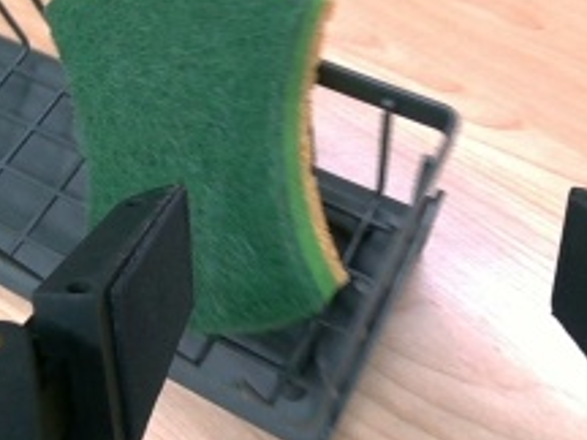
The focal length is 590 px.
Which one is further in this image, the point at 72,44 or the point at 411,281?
the point at 411,281

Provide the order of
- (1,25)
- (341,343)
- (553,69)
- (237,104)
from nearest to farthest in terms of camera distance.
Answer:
1. (237,104)
2. (341,343)
3. (553,69)
4. (1,25)

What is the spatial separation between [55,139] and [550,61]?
0.230 m

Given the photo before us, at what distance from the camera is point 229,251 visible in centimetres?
15.8

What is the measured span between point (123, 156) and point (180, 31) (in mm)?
38

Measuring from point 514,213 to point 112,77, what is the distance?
174 mm

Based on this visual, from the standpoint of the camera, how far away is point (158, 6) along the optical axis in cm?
15.0

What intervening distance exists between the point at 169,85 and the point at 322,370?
0.111 m

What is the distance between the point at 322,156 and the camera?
27.1 centimetres

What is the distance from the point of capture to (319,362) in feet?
0.682

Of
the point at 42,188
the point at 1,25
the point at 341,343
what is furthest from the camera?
the point at 1,25

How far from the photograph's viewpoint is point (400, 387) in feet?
0.741

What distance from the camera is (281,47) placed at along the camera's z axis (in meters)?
0.143

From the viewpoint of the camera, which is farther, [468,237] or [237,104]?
[468,237]

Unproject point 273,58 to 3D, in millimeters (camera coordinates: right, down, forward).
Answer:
(-5, -39, 144)

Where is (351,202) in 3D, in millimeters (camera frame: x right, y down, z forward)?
(21, -6, 212)

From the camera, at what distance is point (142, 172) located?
0.162m

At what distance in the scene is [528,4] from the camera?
0.296 metres

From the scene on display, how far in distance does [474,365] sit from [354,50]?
0.531 ft

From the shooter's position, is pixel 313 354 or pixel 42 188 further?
pixel 42 188

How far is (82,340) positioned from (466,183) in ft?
0.708

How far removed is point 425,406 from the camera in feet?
0.728

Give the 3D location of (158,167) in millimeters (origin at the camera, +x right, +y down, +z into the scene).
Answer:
(-36, -14, 160)
